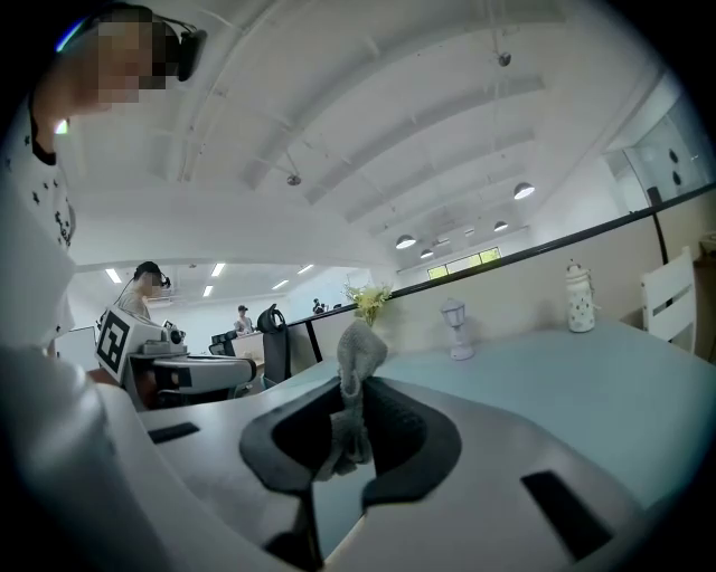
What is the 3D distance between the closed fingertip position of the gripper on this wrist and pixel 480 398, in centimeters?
33.0

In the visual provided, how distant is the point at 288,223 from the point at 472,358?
337.2 centimetres

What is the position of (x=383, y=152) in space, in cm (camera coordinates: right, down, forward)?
(44.0, -251.4, 255.2)

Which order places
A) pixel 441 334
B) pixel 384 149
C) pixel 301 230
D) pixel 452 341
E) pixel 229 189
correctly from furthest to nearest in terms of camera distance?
pixel 301 230 > pixel 384 149 > pixel 229 189 > pixel 441 334 > pixel 452 341

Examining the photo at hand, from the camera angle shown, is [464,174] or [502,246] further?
[502,246]

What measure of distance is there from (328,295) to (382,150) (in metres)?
4.001

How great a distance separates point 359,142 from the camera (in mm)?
2403

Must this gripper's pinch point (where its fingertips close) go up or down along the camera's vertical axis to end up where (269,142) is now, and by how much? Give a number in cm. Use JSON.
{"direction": "up", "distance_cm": 221.7}

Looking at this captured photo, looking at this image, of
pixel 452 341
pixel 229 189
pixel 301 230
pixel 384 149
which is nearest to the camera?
pixel 452 341

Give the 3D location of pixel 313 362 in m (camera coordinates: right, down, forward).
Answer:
(-0.272, 0.430, 0.971)

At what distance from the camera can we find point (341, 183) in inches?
127.49

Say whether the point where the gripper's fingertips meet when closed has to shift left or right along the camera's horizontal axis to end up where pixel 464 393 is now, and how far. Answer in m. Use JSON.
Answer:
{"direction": "right", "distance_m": 0.231}

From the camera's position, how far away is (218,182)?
1.947 meters

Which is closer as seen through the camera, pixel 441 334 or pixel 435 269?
pixel 441 334

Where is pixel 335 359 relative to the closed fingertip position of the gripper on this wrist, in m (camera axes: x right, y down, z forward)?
(-0.118, 0.305, 0.755)

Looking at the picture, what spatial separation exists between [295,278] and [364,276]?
7.085 feet

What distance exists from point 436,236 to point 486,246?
1.613m

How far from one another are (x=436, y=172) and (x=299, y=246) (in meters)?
3.443

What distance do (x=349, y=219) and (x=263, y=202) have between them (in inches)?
94.29

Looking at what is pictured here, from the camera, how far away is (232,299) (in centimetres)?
439.5

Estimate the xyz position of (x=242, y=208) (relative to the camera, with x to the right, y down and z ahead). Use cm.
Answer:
(-186.2, -133.5, 225.3)

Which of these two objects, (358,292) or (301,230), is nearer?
(358,292)

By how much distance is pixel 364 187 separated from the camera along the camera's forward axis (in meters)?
3.508

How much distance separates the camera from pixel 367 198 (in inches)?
154.70

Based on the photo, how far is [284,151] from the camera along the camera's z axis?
1946mm

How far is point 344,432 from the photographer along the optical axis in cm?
9.2

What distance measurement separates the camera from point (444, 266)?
5.250 meters
